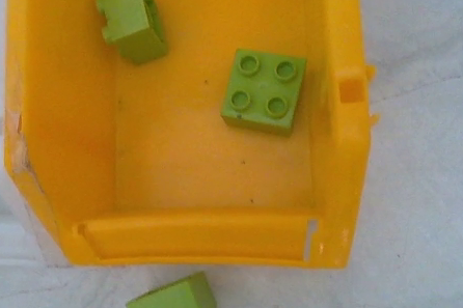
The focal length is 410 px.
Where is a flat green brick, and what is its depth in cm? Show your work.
Pixel: (264, 90)
Edges: (255, 127), (272, 53)
Apparent size = √((272 - 255)² + (127 - 53)²) = 76 px
Physical size ≈ 3.3 cm
Distance from the camera = focal length · physical size / apparent size = 410 · 3.3 / 76 = 17.8 cm
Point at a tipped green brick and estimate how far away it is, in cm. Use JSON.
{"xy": [132, 15], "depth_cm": 18.5}
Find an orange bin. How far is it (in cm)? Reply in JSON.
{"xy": [188, 238], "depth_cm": 16.4}
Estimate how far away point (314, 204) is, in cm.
18.5
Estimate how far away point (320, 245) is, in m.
0.149
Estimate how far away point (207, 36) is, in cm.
20.8
